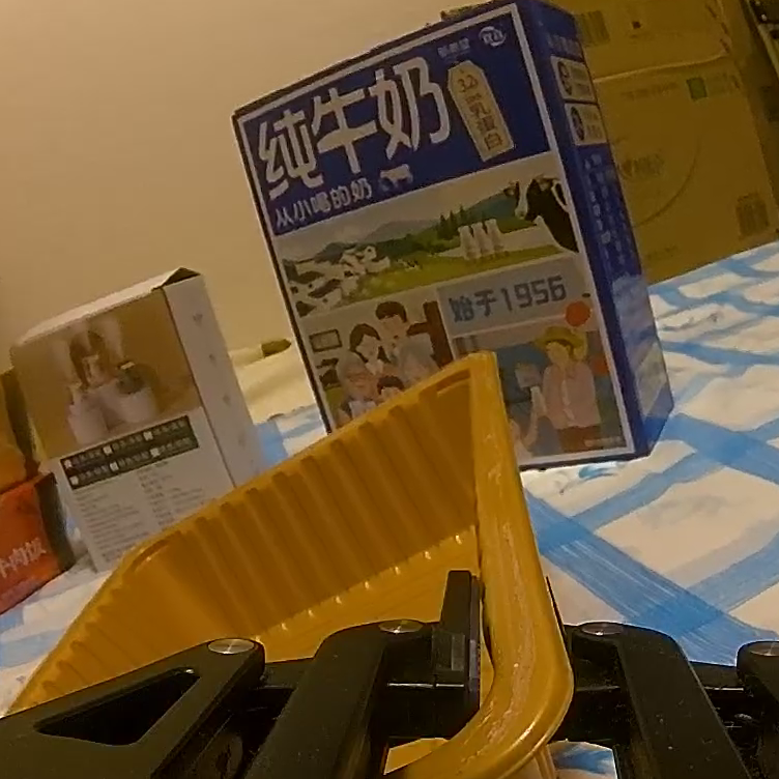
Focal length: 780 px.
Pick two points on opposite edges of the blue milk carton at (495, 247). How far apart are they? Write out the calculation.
Actual size ≈ 23.5 cm
Opposite edges: (288, 306), (626, 210)
Apparent size = sqrt((626 - 288)^2 + (306 - 210)^2) = 351 px
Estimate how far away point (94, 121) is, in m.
1.150
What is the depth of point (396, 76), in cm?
43.4
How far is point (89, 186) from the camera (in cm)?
116.5
